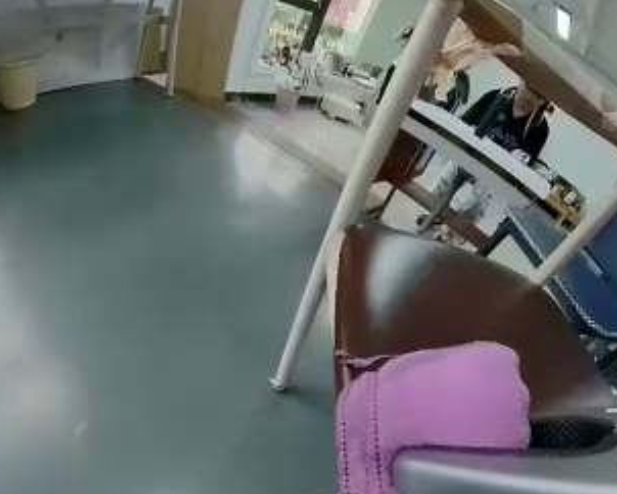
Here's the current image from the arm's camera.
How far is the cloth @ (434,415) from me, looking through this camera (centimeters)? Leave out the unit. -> 10.8
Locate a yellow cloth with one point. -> Yellow cloth not visible
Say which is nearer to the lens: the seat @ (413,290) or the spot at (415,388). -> spot at (415,388)
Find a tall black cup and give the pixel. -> Tall black cup not visible
